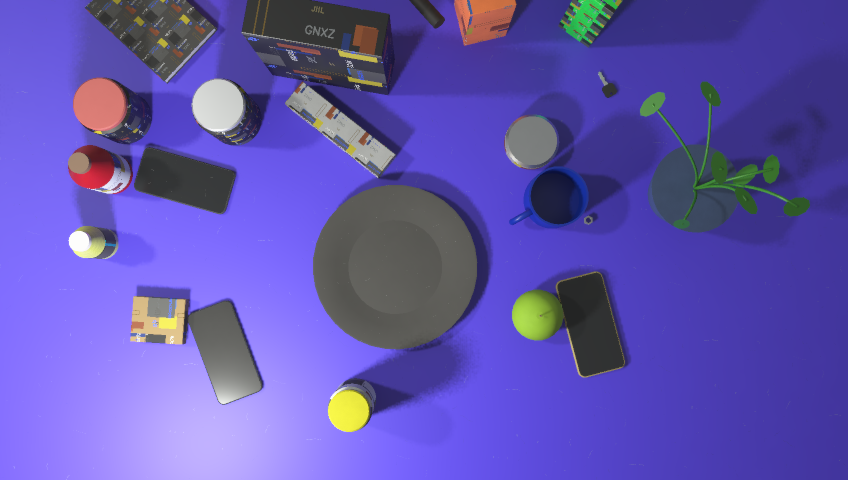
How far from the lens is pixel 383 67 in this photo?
4.785 feet

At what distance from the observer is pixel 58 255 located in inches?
65.90

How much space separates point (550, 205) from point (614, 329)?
0.222m

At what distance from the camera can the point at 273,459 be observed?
5.460ft

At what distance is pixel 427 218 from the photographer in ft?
5.475

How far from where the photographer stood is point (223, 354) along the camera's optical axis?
5.451 ft

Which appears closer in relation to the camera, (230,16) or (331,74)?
(331,74)

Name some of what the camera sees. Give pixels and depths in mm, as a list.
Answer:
- box (322,43): 1390 mm
- can (531,142): 1648 mm

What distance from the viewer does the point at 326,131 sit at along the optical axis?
1643 millimetres

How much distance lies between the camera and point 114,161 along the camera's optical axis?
5.192 feet

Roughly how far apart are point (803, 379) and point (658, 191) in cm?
40.5

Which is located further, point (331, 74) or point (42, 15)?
point (42, 15)

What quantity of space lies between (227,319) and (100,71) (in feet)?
1.471

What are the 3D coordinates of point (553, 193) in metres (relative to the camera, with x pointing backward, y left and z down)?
(-1.676, -0.207, -0.074)

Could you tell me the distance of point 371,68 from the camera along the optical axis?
4.860 feet

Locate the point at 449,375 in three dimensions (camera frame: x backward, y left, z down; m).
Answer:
(-1.670, -0.041, 0.216)

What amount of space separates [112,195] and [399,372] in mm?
539
